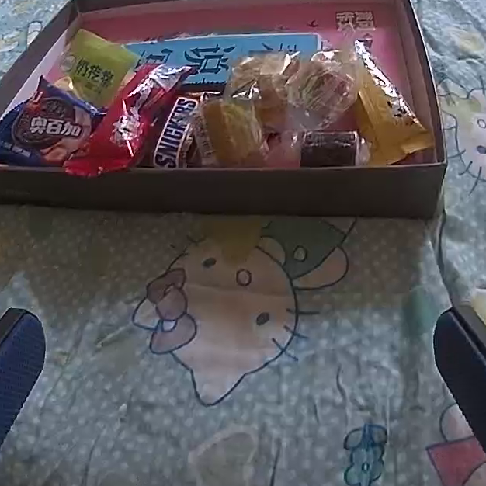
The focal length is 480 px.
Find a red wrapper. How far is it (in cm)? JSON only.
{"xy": [141, 102], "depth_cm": 27.2}
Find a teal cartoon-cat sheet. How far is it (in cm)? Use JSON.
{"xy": [241, 435], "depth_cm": 17.2}
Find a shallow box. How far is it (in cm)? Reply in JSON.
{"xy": [370, 4], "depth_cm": 37.3}
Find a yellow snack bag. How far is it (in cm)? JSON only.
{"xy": [94, 64], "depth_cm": 31.5}
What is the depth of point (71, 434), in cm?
17.8
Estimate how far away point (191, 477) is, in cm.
16.2
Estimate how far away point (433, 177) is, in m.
0.214
